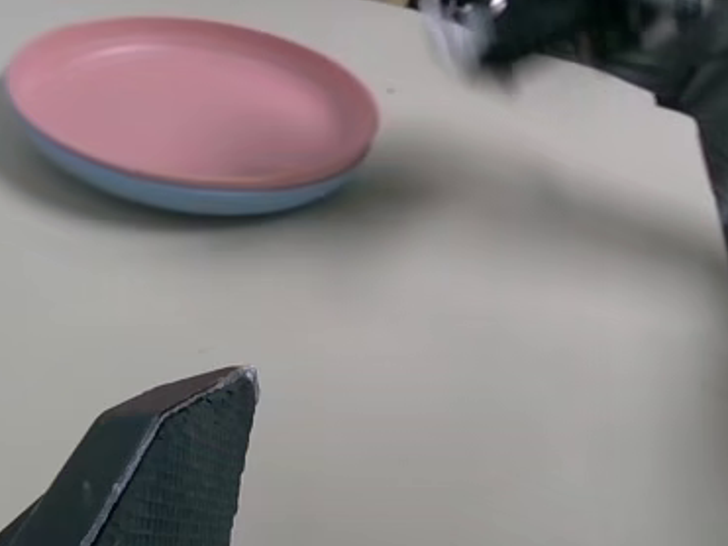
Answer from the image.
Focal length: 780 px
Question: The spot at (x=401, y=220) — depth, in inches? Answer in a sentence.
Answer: The z-distance from the camera to the spot at (x=401, y=220) is 16.6 inches.

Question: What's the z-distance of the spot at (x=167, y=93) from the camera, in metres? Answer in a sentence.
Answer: Along the camera's viewing axis, the spot at (x=167, y=93) is 0.468 metres out.

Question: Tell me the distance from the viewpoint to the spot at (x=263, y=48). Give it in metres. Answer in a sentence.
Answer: The spot at (x=263, y=48) lies at roughly 0.511 metres from the camera.

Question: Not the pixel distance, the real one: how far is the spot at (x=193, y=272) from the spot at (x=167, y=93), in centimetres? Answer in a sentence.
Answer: The segment joining the spot at (x=193, y=272) and the spot at (x=167, y=93) has a length of 16.0 centimetres.

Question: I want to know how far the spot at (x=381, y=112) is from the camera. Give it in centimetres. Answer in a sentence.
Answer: In this image, the depth of the spot at (x=381, y=112) is roughly 52.7 centimetres.

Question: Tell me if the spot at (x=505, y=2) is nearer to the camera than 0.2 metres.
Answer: nope

